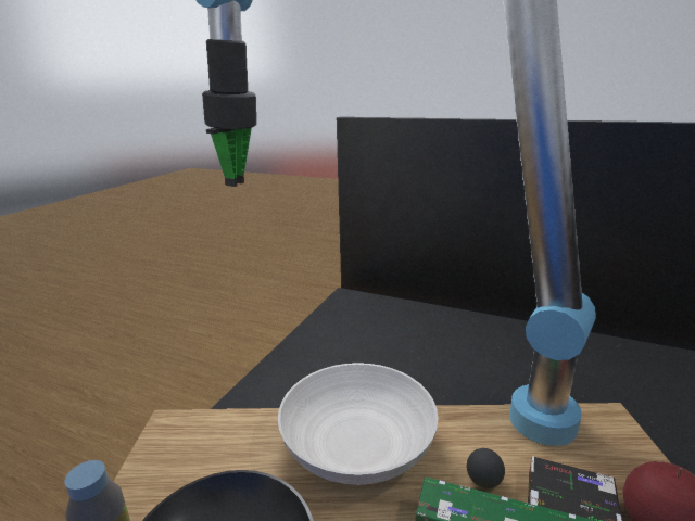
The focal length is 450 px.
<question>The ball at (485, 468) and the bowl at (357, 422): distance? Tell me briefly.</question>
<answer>Estimated: 16.9 cm.</answer>
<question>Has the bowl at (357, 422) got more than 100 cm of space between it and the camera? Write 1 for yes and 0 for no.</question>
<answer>0</answer>
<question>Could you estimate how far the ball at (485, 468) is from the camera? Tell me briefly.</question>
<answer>Close to 46.6 cm.</answer>
